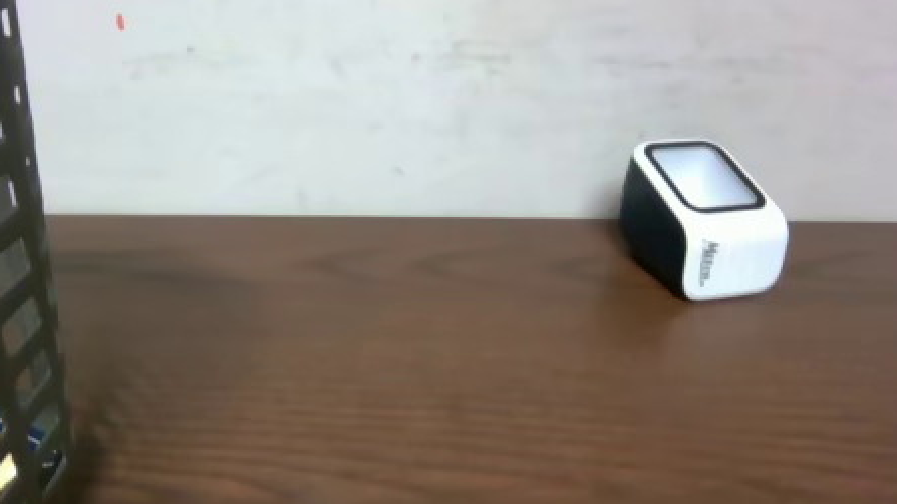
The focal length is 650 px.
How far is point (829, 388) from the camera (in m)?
0.39
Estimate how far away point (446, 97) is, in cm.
54.6
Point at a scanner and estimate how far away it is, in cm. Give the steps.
Location: (705, 217)
Edges: (619, 219), (785, 219)
Span in the image = 785 - 619 = 166 px
Real span ≈ 11.9 cm
Distance = focal length * real span / span in the image = 650 * 11.9 / 166 = 46.6 cm
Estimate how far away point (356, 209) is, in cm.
60.1
